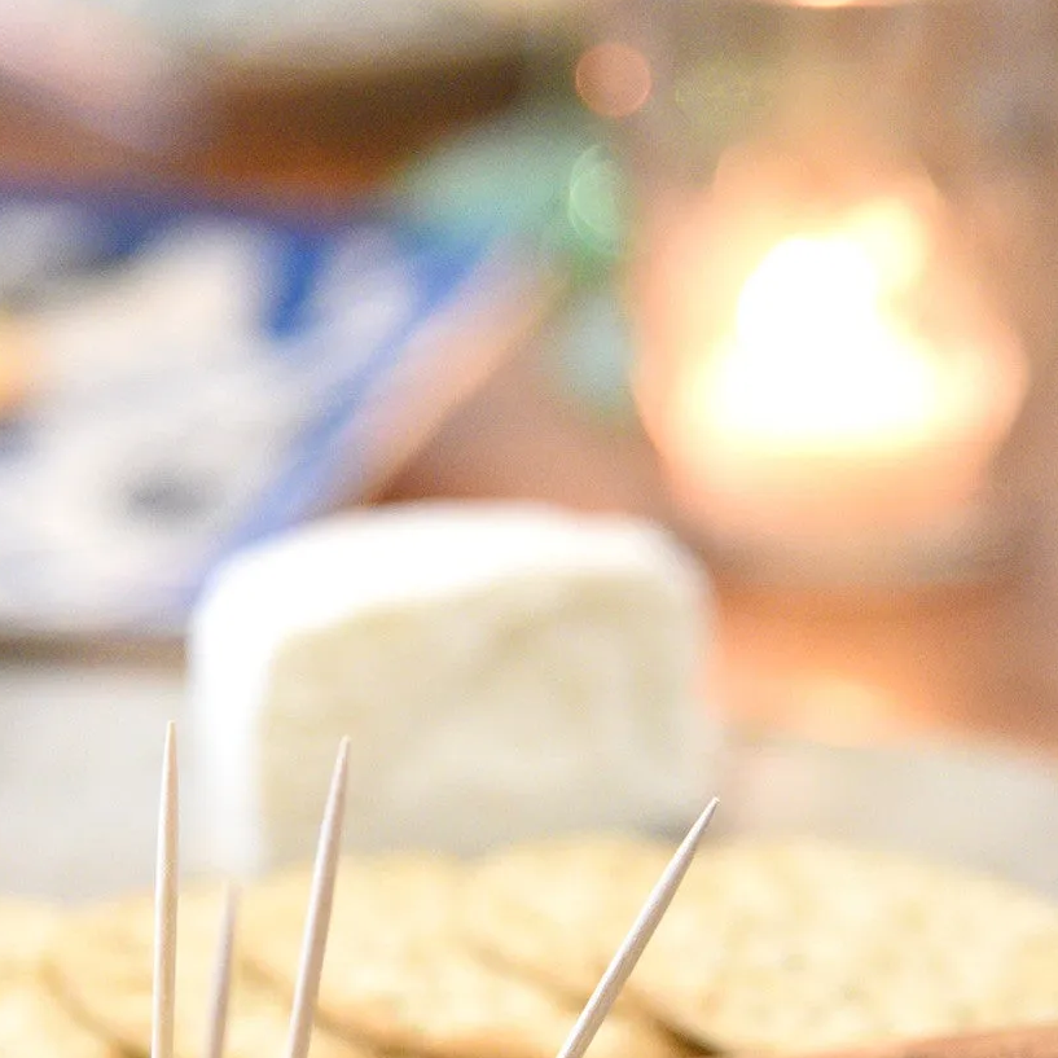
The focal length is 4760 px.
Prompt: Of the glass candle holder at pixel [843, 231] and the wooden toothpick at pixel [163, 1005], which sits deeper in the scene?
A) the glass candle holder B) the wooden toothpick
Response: A

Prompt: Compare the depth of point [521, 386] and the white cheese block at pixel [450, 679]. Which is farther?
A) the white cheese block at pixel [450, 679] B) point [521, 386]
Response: B

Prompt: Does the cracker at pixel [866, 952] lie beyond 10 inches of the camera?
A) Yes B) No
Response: A

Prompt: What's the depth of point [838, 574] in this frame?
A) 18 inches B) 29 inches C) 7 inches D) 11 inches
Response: B

